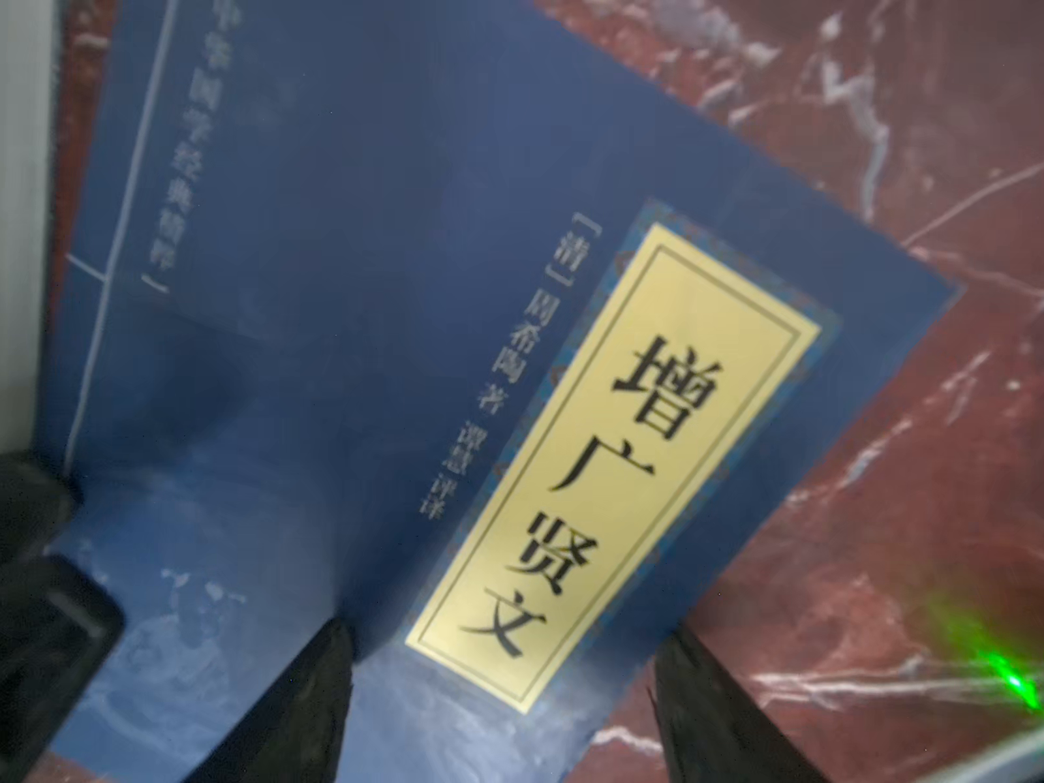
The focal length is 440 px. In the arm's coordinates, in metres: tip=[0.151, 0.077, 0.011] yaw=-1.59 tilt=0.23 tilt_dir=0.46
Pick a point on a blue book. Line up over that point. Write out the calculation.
Blue book: pixel (467, 340)
Going straight down, the gripper lands at: (501, 633)
Gap right in the image ~ -0.006 m
Gap up in the image ~ 0.060 m
Image right, in the arm's axes = (cos(yaw), sin(yaw)) = (cos(-1.59), sin(-1.59)) = (-0.019, -1.000)
Image up, in the arm's axes = (-sin(yaw), cos(yaw)) = (1.000, -0.019)
Move = gap right * image right + gap up * image up = -0.006 * (-0.019, -1.000) + 0.060 * (1.000, -0.019) = (0.060, 0.005) m
Goal = tip + move = (0.151, 0.077) + (0.060, 0.005) = (0.211, 0.082) m
Length of the move = sqrt(0.060**2 + 0.005**2) = 0.060 m
Lined up before the move (within 0.02 m)? 0.060 >= 0.02, so no
